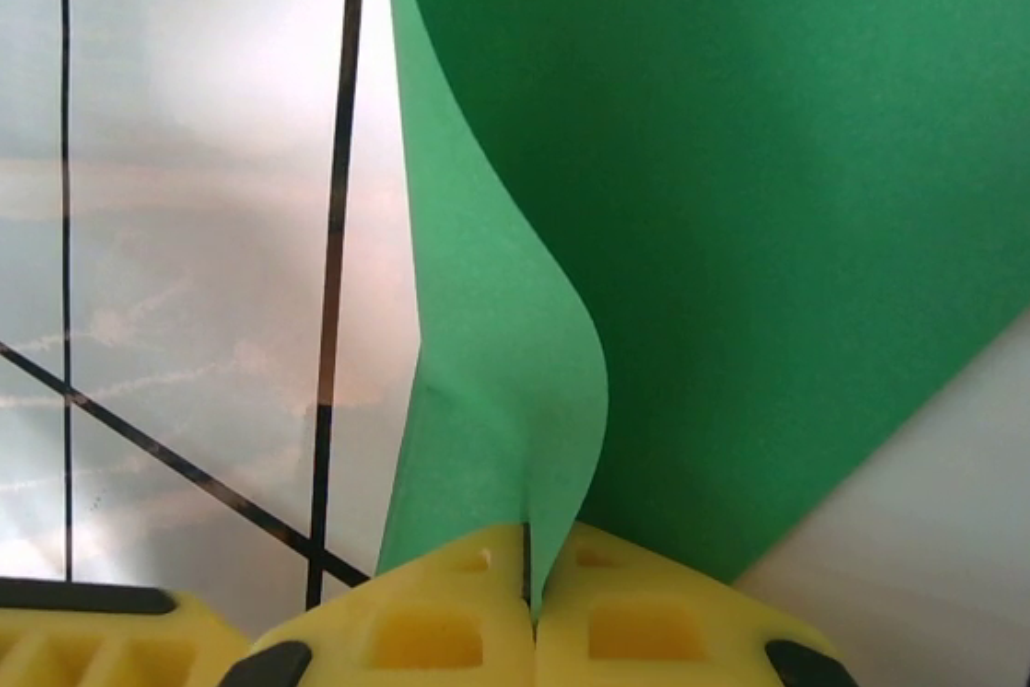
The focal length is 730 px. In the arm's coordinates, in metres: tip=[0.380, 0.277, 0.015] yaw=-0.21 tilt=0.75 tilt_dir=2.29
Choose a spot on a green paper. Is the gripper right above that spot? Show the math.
Green paper: pixel (784, 94)
Going straight down, the gripper lands at: (548, 557)
Error right in the picture ≈ 0.032 m
Error up in the picture ≈ 0.055 m
Picture right, in the arm's axes = (cos(yaw), sin(yaw)) = (cos(-0.21), sin(-0.21)) = (0.978, -0.208)
Picture up, in the arm's axes = (-sin(yaw), cos(yaw)) = (0.208, 0.978)
Move = error right · picture right + error up · picture up = 0.032 · (0.978, -0.208) + 0.055 · (0.208, 0.978) = (0.043, 0.047) m
New position = tip + move = (0.380, 0.277) + (0.043, 0.047) = (0.423, 0.324) m
Length of the move = √(0.043² + 0.047²) = 0.064 m
Lined up (within 0.02 m)? 0.064 ≥ 0.02, so no
